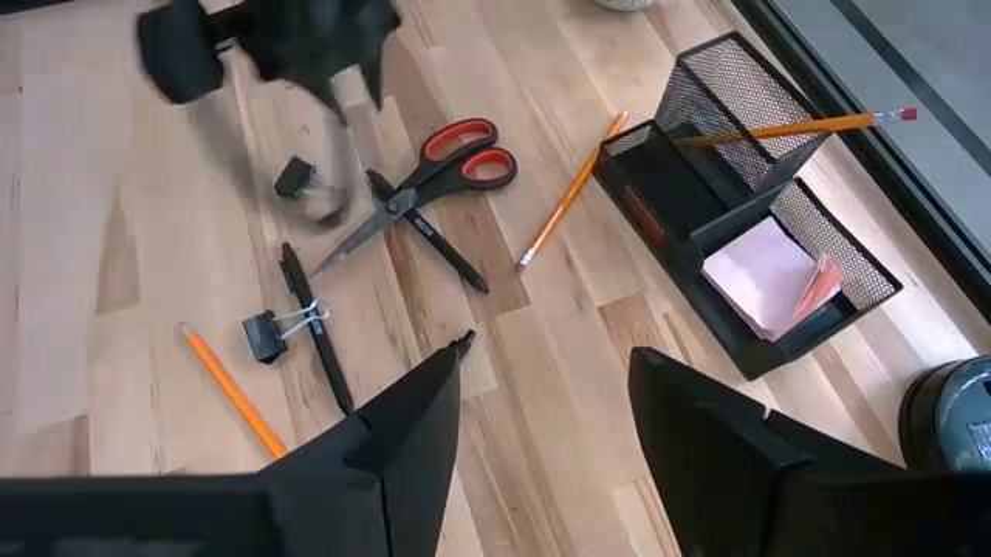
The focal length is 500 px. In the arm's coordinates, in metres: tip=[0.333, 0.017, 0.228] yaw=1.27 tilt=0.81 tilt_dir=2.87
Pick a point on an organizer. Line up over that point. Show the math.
Organizer: at (692, 192)
Going straight down, the gripper lands at: (531, 468)
Gap right in the picture ~ 0.126 m
Gap up in the picture ~ 0.198 m
Picture right, in the arm's axes = (cos(yaw), sin(yaw)) = (cos(1.27), sin(1.27)) = (0.296, 0.955)
Picture up, in the arm's axes = (-sin(yaw), cos(yaw)) = (-0.955, 0.296)
Move = gap right * picture right + gap up * picture up = 0.126 * (0.296, 0.955) + 0.198 * (-0.955, 0.296) = (-0.152, 0.179) m
Goal = tip + move = (0.333, 0.017) + (-0.152, 0.179) = (0.181, 0.196) m
Length of the move = sqrt((-0.152)**2 + 0.179**2) = 0.235 m
Lined up to begin with (within 0.02 m)? 0.235 >= 0.02, so no
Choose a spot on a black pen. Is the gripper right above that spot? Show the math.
Black pen: at (383, 191)
Going straight down, the gripper lands at: (531, 468)
Gap right in the picture ~ -0.115 m
Gap up in the picture ~ 0.204 m
Picture right, in the arm's axes = (cos(yaw), sin(yaw)) = (cos(1.27), sin(1.27)) = (0.296, 0.955)
Picture up, in the arm's axes = (-sin(yaw), cos(yaw)) = (-0.955, 0.296)
Move = gap right * picture right + gap up * picture up = -0.115 * (0.296, 0.955) + 0.204 * (-0.955, 0.296) = (-0.229, -0.049) m
Goal = tip + move = (0.333, 0.017) + (-0.229, -0.049) = (0.104, -0.032) m
Length of the move = sqrt((-0.229)**2 + (-0.049)**2) = 0.234 m
Lined up (within 0.02 m)? 0.234 >= 0.02, so no
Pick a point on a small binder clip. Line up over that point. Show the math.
Small binder clip: at (267, 338)
Going straight down, the gripper lands at: (531, 468)
Gap right in the picture ~ -0.179 m
Gap up in the picture ~ 0.080 m
Picture right, in the arm's axes = (cos(yaw), sin(yaw)) = (cos(1.27), sin(1.27)) = (0.296, 0.955)
Picture up, in the arm's axes = (-sin(yaw), cos(yaw)) = (-0.955, 0.296)
Move = gap right * picture right + gap up * picture up = -0.179 * (0.296, 0.955) + 0.080 * (-0.955, 0.296) = (-0.129, -0.147) m
Goal = tip + move = (0.333, 0.017) + (-0.129, -0.147) = (0.204, -0.130) m
Length of the move = sqrt((-0.129)**2 + (-0.147)**2) = 0.196 m
Lined up to begin with (within 0.02 m)? 0.196 >= 0.02, so no
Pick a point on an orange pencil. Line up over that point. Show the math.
Orange pencil: at (194, 339)
Going straight down, the gripper lands at: (531, 468)
Gap right in the picture ~ -0.232 m
Gap up in the picture ~ 0.080 m
Picture right, in the arm's axes = (cos(yaw), sin(yaw)) = (cos(1.27), sin(1.27)) = (0.296, 0.955)
Picture up, in the arm's axes = (-sin(yaw), cos(yaw)) = (-0.955, 0.296)
Move = gap right * picture right + gap up * picture up = -0.232 * (0.296, 0.955) + 0.080 * (-0.955, 0.296) = (-0.145, -0.198) m
Goal = tip + move = (0.333, 0.017) + (-0.145, -0.198) = (0.188, -0.181) m
Length of the move = sqrt((-0.145)**2 + (-0.198)**2) = 0.245 m
Lined up to begin with (within 0.02 m)? 0.245 >= 0.02, so no
